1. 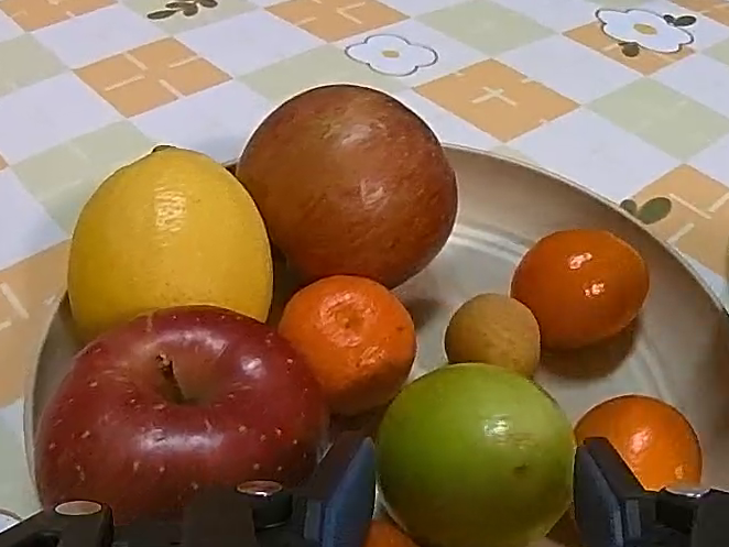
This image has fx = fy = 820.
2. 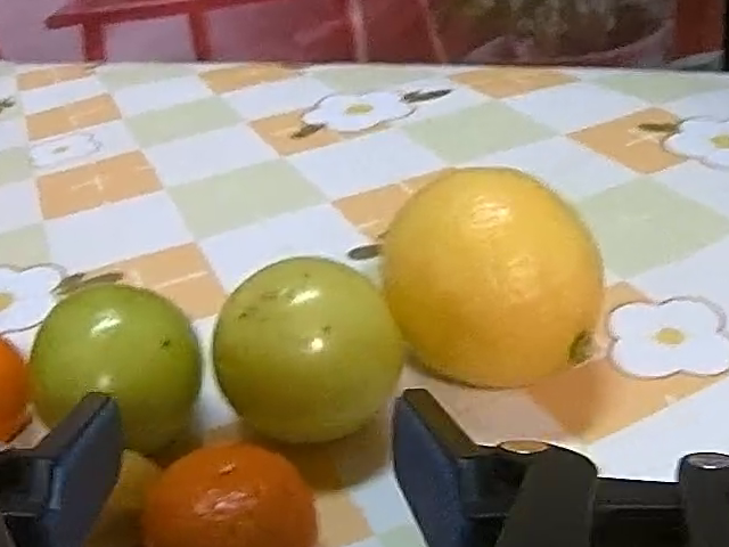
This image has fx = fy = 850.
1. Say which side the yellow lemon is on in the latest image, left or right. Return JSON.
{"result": "right"}
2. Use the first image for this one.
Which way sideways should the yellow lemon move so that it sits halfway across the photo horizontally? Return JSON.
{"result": "right"}
